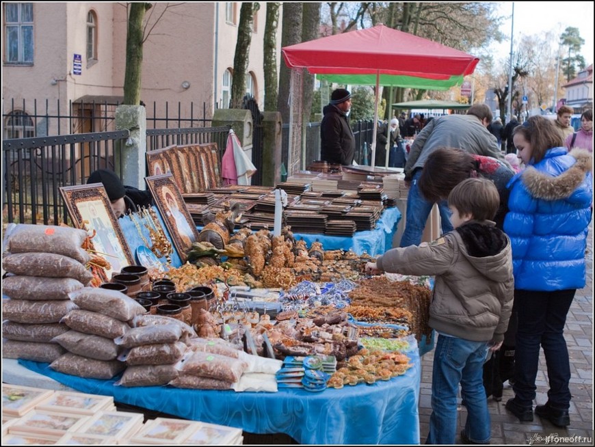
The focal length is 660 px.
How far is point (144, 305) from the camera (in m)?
3.394
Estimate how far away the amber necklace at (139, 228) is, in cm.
487.5
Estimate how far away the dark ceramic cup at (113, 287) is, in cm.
348.8
